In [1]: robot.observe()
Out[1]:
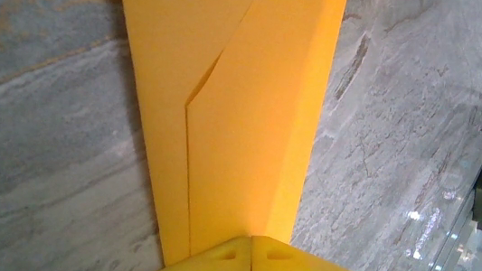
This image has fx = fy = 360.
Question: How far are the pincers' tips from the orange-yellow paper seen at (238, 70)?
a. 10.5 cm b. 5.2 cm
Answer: b

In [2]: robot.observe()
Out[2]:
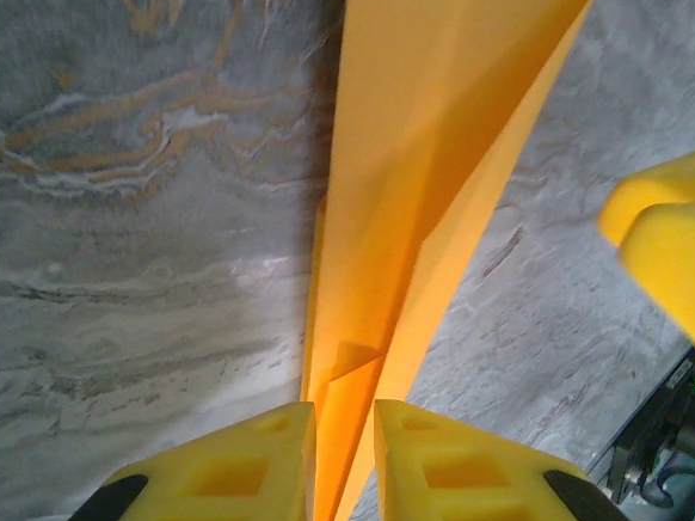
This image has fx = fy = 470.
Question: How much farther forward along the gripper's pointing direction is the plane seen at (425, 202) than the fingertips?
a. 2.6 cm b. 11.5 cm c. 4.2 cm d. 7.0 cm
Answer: c

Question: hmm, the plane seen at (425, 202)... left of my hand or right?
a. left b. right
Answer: b

